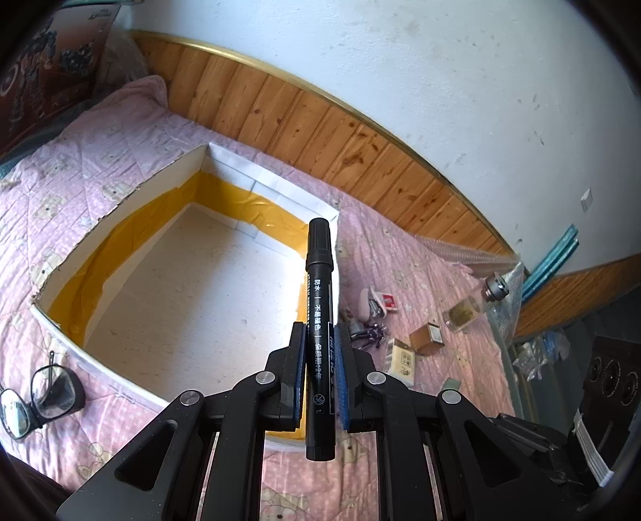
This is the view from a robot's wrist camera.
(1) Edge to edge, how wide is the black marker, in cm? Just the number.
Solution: 1.2
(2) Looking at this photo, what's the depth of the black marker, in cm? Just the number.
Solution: 9.2
